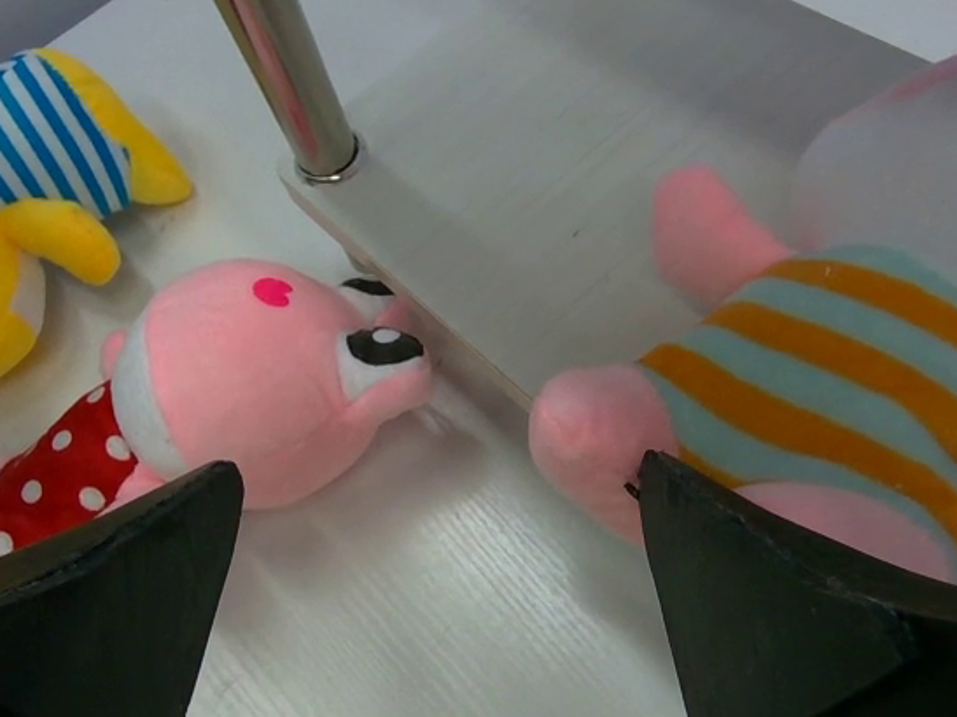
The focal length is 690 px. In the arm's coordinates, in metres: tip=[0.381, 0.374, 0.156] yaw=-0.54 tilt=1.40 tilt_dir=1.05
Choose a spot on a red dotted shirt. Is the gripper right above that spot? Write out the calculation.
Red dotted shirt: at (51, 488)
Where the gripper would land: (502, 603)
Error right in the picture ≈ -0.141 m
Error up in the picture ≈ 0.027 m
Picture right, in the arm's axes = (cos(yaw), sin(yaw)) = (cos(-0.54), sin(-0.54)) = (0.858, -0.514)
Picture up, in the arm's axes = (-sin(yaw), cos(yaw)) = (0.514, 0.858)
Move = error right × picture right + error up × picture up = -0.141 × (0.858, -0.514) + 0.027 × (0.514, 0.858) = (-0.107, 0.096) m
New position = tip + move = (0.381, 0.374) + (-0.107, 0.096) = (0.274, 0.470) m
Distance to move = √((-0.107)² + 0.096²) = 0.144 m
Lined up (within 0.02 m)? 0.144 ≥ 0.02, so no
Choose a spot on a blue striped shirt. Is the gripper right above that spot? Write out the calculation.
Blue striped shirt: at (25, 139)
Where the gripper would land: (502, 603)
Error right in the picture ≈ -0.197 m
Error up in the picture ≈ 0.192 m
Picture right, in the arm's axes = (cos(yaw), sin(yaw)) = (cos(-0.54), sin(-0.54)) = (0.858, -0.514)
Picture up, in the arm's axes = (-sin(yaw), cos(yaw)) = (0.514, 0.858)
Move = error right × picture right + error up × picture up = -0.197 × (0.858, -0.514) + 0.192 × (0.514, 0.858) = (-0.070, 0.266) m
New position = tip + move = (0.381, 0.374) + (-0.070, 0.266) = (0.311, 0.640) m
Distance to move = √((-0.070)² + 0.266²) = 0.275 m
Lined up (within 0.02 m)? 0.275 ≥ 0.02, so no
